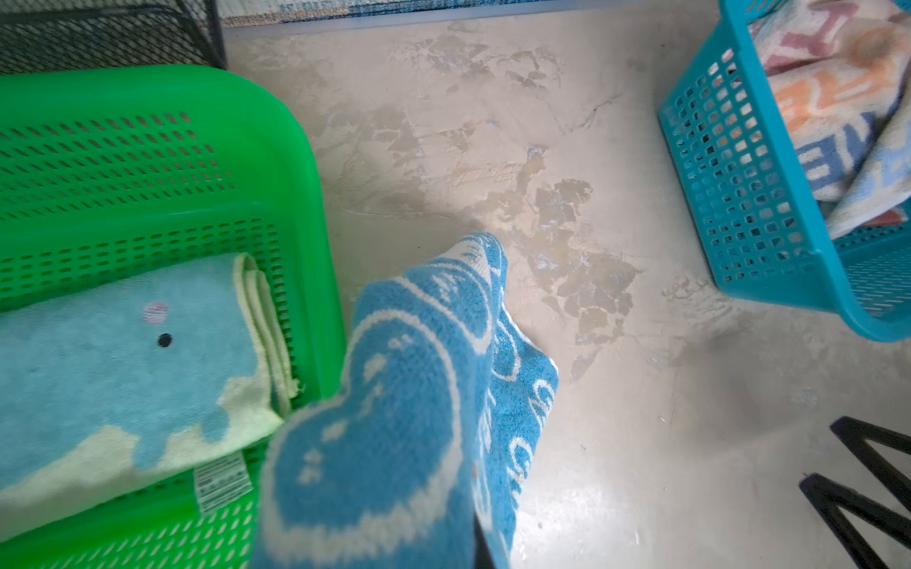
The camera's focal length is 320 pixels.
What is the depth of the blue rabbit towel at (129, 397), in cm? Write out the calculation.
Physical size ≈ 12.4 cm
Edge pixels: (97, 287), (154, 482)
Size in pixels = sqrt((154 - 97)^2 + (482 - 287)^2) = 203 px
Distance from the camera = focal length * physical size / size in pixels = 320 * 12.4 / 203 = 19.5 cm
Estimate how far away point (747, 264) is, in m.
0.268
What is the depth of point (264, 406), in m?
0.203
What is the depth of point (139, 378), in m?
0.207
